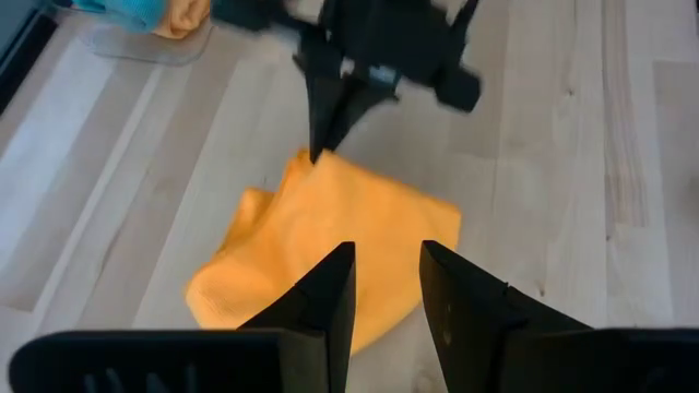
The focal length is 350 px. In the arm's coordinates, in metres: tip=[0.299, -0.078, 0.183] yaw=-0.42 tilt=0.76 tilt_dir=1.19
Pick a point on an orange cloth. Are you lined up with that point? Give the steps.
Orange cloth: pixel (339, 203)
Where the gripper would land if lowered vertically: (374, 316)
Offset right in the image ≈ -0.029 m
Offset up in the image ≈ 0.093 m
Image right, in the arm's axes = (cos(yaw), sin(yaw)) = (cos(-0.42), sin(-0.42)) = (0.913, -0.408)
Image up, in the arm's axes = (-sin(yaw), cos(yaw)) = (0.408, 0.913)
Move = offset right × image right + offset up × image up = -0.029 × (0.913, -0.408) + 0.093 × (0.408, 0.913) = (0.011, 0.097) m
Target = tip + move = (0.299, -0.078) + (0.011, 0.097) = (0.310, 0.019) m
Length of the move = √(0.011² + 0.097²) = 0.098 m
Lined up (within 0.02 m)? 0.098 ≥ 0.02, so no
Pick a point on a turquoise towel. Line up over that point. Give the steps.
Turquoise towel: pixel (137, 15)
Where the gripper would land if lowered vertically: (374, 316)
Offset right in the image ≈ -0.236 m
Offset up in the image ≈ 0.288 m
Image right, in the arm's axes = (cos(yaw), sin(yaw)) = (cos(-0.42), sin(-0.42)) = (0.913, -0.408)
Image up, in the arm's axes = (-sin(yaw), cos(yaw)) = (0.408, 0.913)
Move = offset right × image right + offset up × image up = -0.236 × (0.913, -0.408) + 0.288 × (0.408, 0.913) = (-0.098, 0.359) m
Target = tip + move = (0.299, -0.078) + (-0.098, 0.359) = (0.201, 0.281) m
Length of the move = √((-0.098)² + 0.359²) = 0.372 m
Lined up to begin with (within 0.02 m)? 0.372 ≥ 0.02, so no
